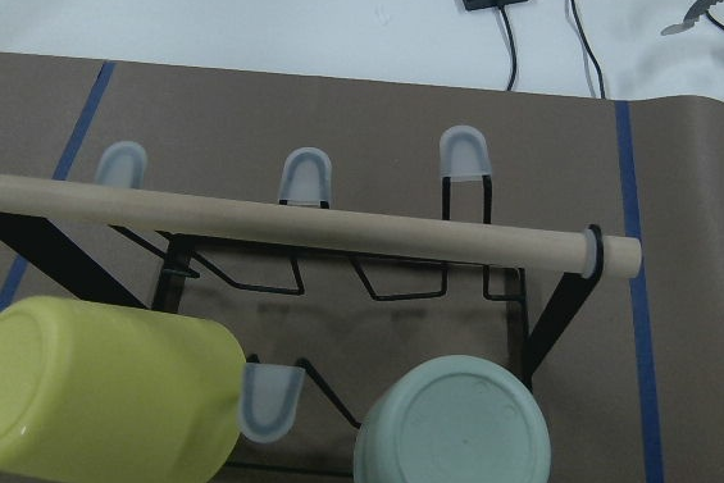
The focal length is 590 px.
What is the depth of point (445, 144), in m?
0.25
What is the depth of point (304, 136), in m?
0.44
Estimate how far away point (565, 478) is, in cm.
32.7
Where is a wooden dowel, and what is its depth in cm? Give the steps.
Pixel: (374, 233)
Endpoints: (291, 244), (294, 208)
Apparent size = √((294 − 291)² + (244 − 208)²) = 36 px
Physical size ≈ 1.3 cm
Depth = focal length × physical size / apparent size = 590 × 1.3 / 36 = 21.3 cm
